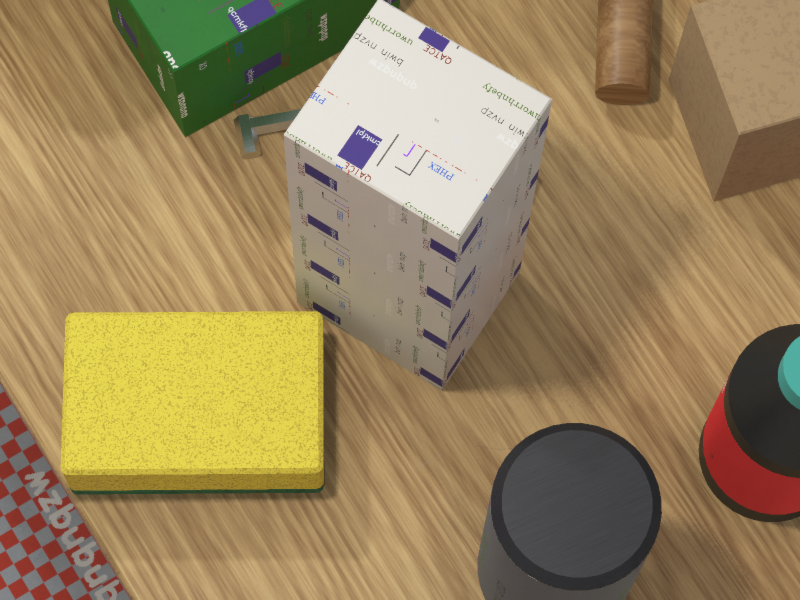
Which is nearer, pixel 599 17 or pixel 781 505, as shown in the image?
pixel 781 505

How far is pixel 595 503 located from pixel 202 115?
0.282 m

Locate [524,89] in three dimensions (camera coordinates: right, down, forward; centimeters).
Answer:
(4.6, -7.8, 91.5)

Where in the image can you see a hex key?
[258,126]

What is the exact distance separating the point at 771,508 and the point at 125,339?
11.17 inches

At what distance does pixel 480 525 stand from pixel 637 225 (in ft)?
0.512

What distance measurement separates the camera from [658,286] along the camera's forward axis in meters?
1.103

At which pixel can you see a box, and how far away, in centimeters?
(412,191), 90.1 centimeters

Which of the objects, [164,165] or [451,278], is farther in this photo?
[164,165]

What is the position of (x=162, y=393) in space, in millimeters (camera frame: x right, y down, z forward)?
(-101, 40, 1045)

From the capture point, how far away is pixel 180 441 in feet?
3.409

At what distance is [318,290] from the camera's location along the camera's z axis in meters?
1.061

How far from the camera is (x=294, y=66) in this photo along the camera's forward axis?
1.120 metres

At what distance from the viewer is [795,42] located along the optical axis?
1.052 metres

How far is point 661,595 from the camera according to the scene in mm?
1059

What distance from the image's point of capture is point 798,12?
1.056 meters

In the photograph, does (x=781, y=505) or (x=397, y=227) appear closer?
(x=397, y=227)

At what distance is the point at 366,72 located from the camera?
91.6cm

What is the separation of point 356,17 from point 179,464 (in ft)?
0.729
